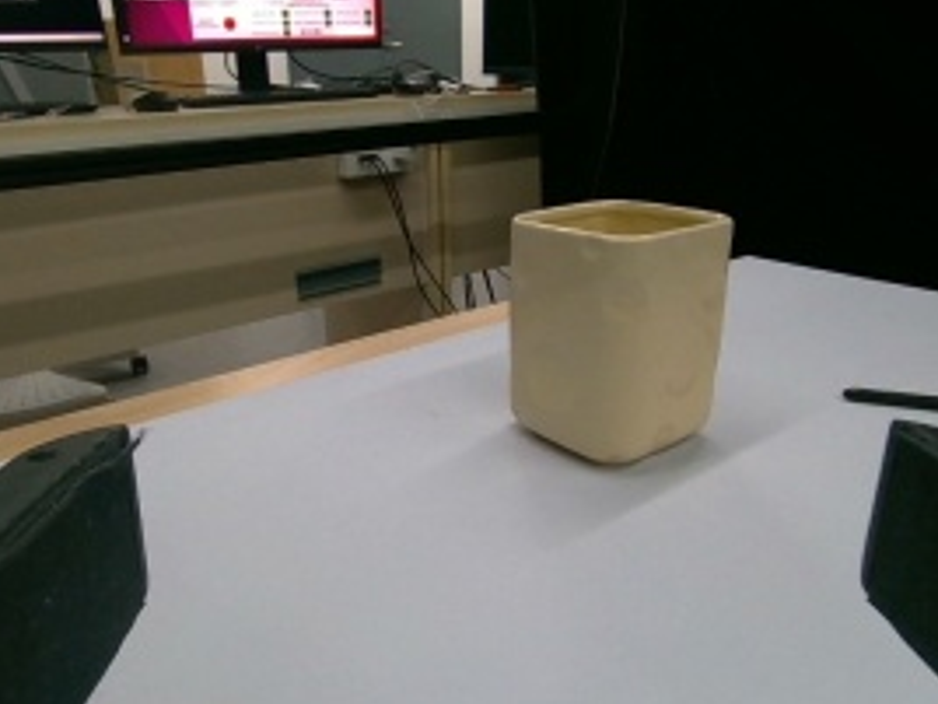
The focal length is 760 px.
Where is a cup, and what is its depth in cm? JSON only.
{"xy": [617, 260], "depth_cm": 31.5}
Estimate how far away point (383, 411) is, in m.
0.433
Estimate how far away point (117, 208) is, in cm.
136.0
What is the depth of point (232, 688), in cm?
23.9
